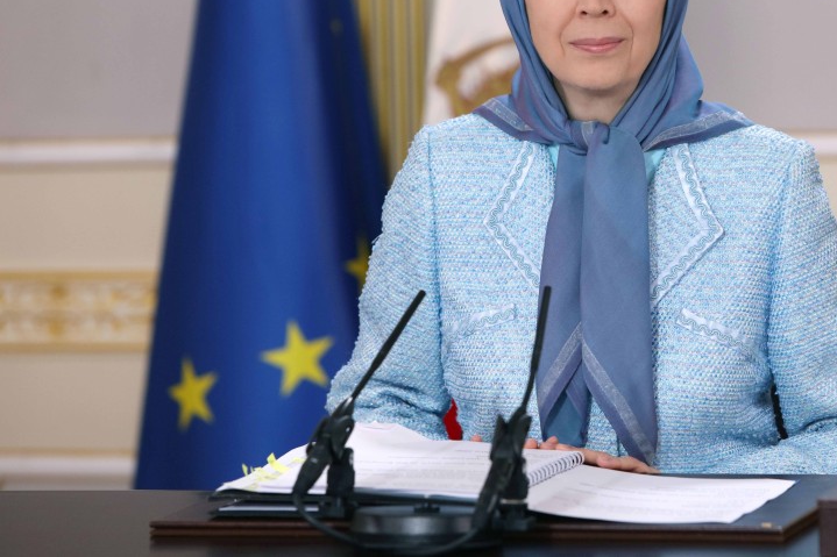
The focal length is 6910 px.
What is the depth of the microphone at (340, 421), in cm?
548.6
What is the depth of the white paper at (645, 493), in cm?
553.4
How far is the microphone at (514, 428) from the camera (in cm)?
545.1
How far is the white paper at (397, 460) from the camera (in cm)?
555.3
